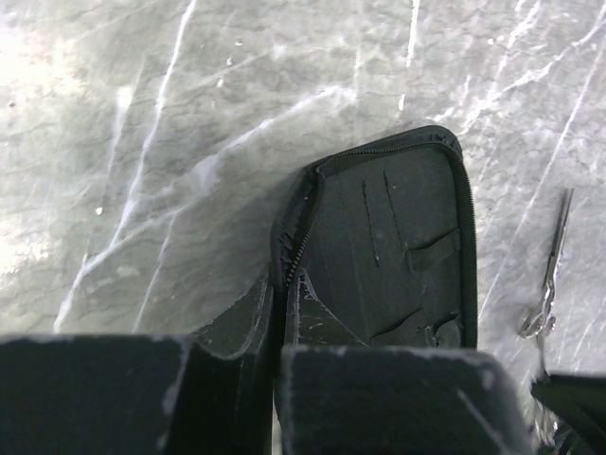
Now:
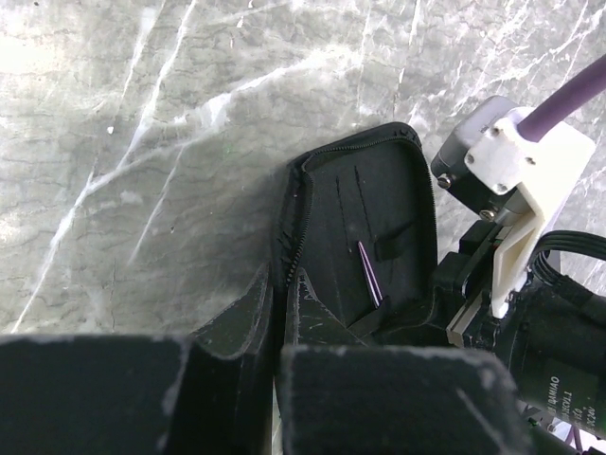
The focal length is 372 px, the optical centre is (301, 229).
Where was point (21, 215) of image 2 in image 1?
[22, 305]
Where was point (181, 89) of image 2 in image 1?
[166, 159]
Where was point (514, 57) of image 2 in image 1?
[530, 58]
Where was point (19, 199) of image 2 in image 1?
[18, 290]
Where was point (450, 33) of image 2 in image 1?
[453, 48]
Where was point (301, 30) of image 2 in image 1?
[286, 77]
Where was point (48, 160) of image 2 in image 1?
[42, 249]
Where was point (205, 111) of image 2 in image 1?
[194, 176]
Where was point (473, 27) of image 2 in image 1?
[479, 37]
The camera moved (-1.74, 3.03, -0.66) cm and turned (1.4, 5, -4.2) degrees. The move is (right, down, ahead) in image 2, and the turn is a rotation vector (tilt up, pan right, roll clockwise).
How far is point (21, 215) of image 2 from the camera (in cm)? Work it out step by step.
Same point in image 1: (22, 305)
Lens distortion: small
With the camera's turn undone = (22, 305) rotated by (-1.4, -5, 4.2) degrees = (-40, 297)
Parallax in y = 297 - 215 = 82 px
Pixels from centre = 297 - 229 = 68 px
Depth = (focal length * move down - pixels from centre * move ahead) / parallax = (372 * 3.03 - 68 * (-0.66)) / 82 = (1127.16 - (-44.88)) / 82 = 1172.04 / 82 = 14.3 cm
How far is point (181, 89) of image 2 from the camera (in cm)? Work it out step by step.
Same point in image 1: (166, 159)
Lens distortion: small
With the camera's turn undone = (166, 159) rotated by (-1.4, -5, 4.2) degrees = (134, 155)
Parallax in y = 155 - 89 = 66 px
Pixels from centre = 155 - 229 = -74 px
Depth = (focal length * move down - pixels from centre * move ahead) / parallax = (372 * 3.03 - (-74) * (-0.66)) / 66 = (1127.16 - 48.84) / 66 = 1078.32 / 66 = 16.3 cm
